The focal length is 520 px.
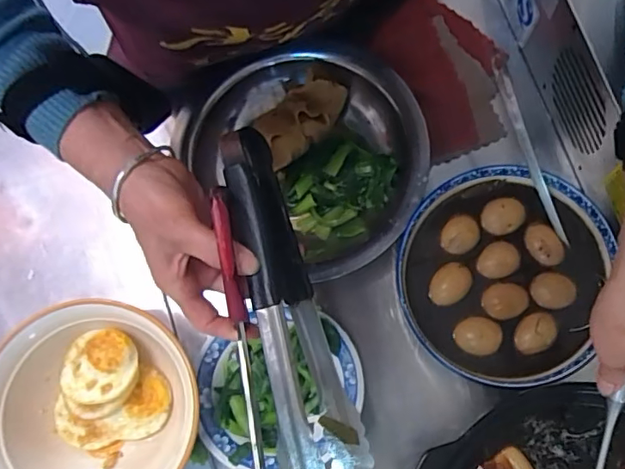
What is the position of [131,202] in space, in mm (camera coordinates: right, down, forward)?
(-122, -20, 380)

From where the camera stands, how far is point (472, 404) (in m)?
0.52

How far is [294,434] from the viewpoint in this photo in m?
0.35

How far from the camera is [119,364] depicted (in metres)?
0.53

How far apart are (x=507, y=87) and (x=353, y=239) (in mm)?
222

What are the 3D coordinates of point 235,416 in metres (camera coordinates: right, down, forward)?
(-0.075, 0.179, 0.511)

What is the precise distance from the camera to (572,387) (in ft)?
1.50

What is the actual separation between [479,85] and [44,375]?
0.56 meters

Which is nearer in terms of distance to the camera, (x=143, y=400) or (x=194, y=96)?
(x=143, y=400)

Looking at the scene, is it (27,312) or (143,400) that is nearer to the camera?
(143,400)

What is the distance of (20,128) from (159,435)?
1.024ft

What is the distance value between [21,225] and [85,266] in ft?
0.29

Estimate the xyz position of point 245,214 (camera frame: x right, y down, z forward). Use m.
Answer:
(-0.046, -0.013, 0.381)

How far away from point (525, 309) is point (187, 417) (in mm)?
345

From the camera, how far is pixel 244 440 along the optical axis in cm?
51.1

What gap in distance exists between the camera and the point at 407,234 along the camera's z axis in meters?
0.52

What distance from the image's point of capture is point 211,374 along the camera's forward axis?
0.53 meters

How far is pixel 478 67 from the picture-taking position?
0.61 metres

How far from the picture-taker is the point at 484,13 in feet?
2.20

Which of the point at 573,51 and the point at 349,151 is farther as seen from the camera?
the point at 349,151

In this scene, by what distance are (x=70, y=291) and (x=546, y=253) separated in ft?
1.72

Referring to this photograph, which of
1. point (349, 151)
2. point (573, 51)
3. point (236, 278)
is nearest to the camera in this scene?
point (236, 278)

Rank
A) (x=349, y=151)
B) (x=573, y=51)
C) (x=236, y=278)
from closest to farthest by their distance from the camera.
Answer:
(x=236, y=278), (x=573, y=51), (x=349, y=151)
